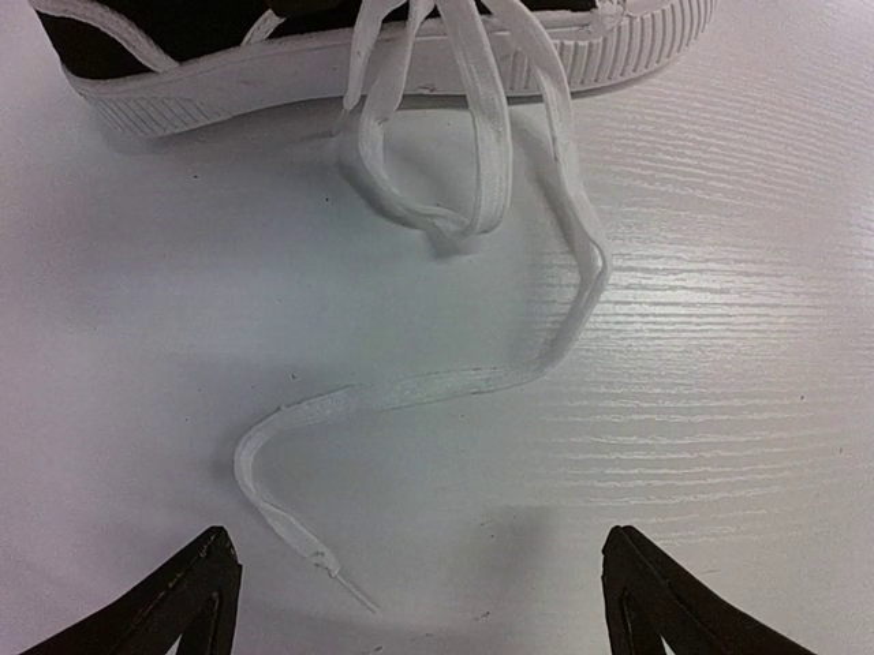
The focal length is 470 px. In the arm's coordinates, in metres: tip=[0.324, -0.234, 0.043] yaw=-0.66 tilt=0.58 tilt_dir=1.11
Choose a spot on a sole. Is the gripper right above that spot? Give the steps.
Sole: at (608, 47)
Where the gripper would land: (441, 510)
Error right in the image ≈ 0.056 m
Error up in the image ≈ 0.137 m
Image right, in the arm's axes = (cos(yaw), sin(yaw)) = (cos(-0.66), sin(-0.66)) = (0.790, -0.613)
Image up, in the arm's axes = (-sin(yaw), cos(yaw)) = (0.613, 0.790)
Move = error right · image right + error up · image up = 0.056 · (0.790, -0.613) + 0.137 · (0.613, 0.790) = (0.128, 0.074) m
New position = tip + move = (0.324, -0.234) + (0.128, 0.074) = (0.452, -0.160) m
Length of the move = √(0.128² + 0.074²) = 0.148 m
Lined up (within 0.02 m)? 0.148 ≥ 0.02, so no
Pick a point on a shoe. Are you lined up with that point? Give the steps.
Shoe: at (165, 67)
Where the gripper would land: (441, 510)
Error right in the image ≈ -0.079 m
Error up in the image ≈ 0.133 m
Image right, in the arm's axes = (cos(yaw), sin(yaw)) = (cos(-0.66), sin(-0.66)) = (0.790, -0.613)
Image up, in the arm's axes = (-sin(yaw), cos(yaw)) = (0.613, 0.790)
Move = error right · image right + error up · image up = -0.079 · (0.790, -0.613) + 0.133 · (0.613, 0.790) = (0.019, 0.153) m
New position = tip + move = (0.324, -0.234) + (0.019, 0.153) = (0.343, -0.081) m
Length of the move = √(0.019² + 0.153²) = 0.154 m
Lined up (within 0.02 m)? 0.154 ≥ 0.02, so no
